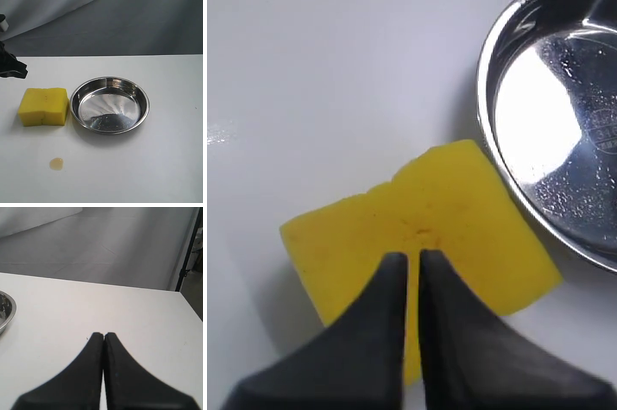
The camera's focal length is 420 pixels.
Prompt: Pick the farther one: the point at column 421, row 234 or the plate at column 485, row 95.
1: the point at column 421, row 234 2: the plate at column 485, row 95
Response: 2

Prompt: More than 53 cm between the camera and the sponge at column 481, row 232?
1: No 2: Yes
Response: 1

Prompt: what depth is the point at column 242, row 149 at
1: 48.5 cm 2: 10.4 cm 3: 17.4 cm 4: 29.0 cm
Response: 4

Prompt: Let me know the depth of the point at column 610, row 120.
1: 68.8 cm 2: 16.5 cm 3: 33.7 cm
Response: 3

